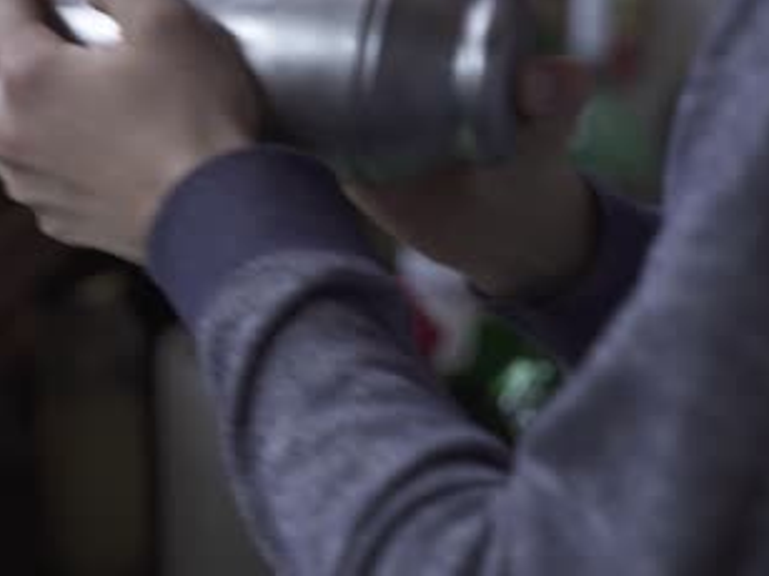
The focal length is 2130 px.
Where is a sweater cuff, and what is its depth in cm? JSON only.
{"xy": [246, 221], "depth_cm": 77.9}
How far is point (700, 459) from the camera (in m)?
0.713
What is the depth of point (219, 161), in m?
0.790
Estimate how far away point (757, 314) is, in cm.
71.1
